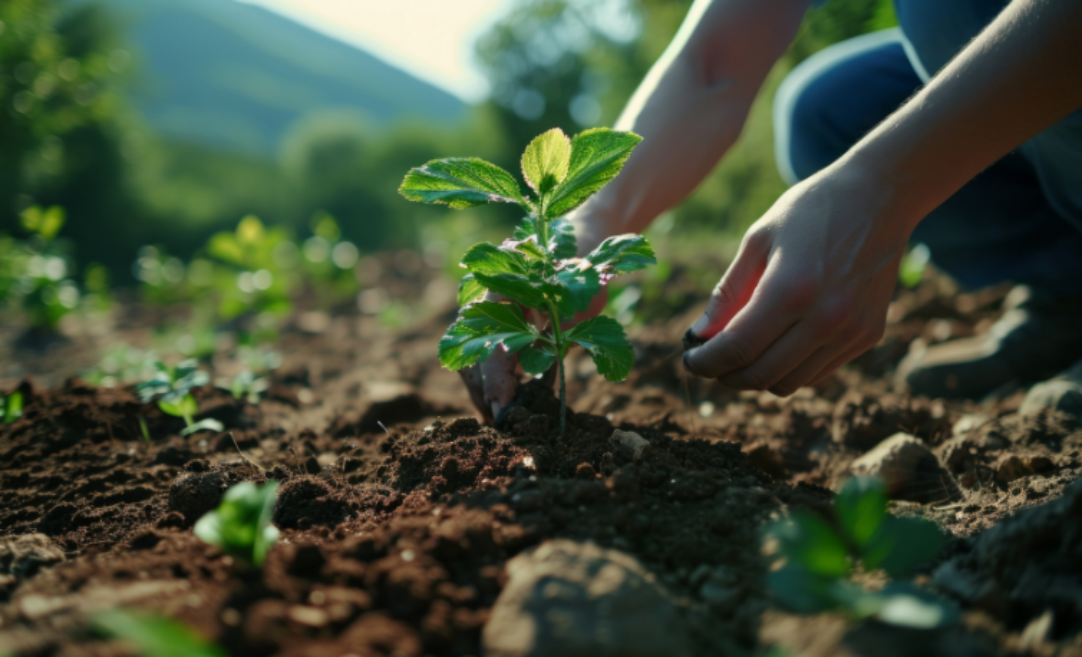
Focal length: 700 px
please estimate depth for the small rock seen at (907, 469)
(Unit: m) 0.442 metres
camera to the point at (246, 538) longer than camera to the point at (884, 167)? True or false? False
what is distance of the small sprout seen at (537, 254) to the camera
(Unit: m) 0.357 metres
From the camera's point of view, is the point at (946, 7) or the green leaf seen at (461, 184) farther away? The point at (946, 7)
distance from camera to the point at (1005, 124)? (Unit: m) 0.378 metres
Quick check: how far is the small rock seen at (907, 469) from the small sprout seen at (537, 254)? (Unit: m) 0.278 metres
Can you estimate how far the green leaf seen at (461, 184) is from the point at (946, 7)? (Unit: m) 0.442 metres
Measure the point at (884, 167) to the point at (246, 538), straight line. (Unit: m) 0.365 metres
